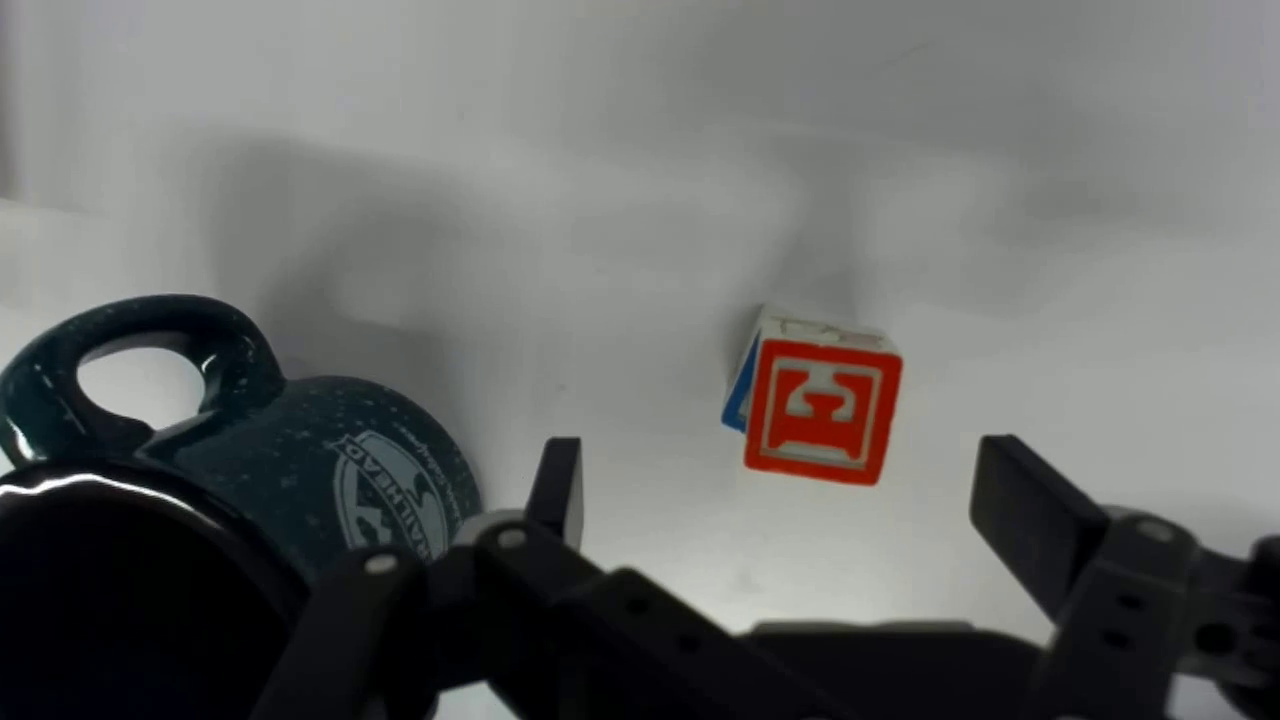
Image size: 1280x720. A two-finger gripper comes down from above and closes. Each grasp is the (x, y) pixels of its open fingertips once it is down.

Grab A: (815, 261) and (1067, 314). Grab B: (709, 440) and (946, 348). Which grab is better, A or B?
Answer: B

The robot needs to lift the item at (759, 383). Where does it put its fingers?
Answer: [[709, 359], [920, 394]]

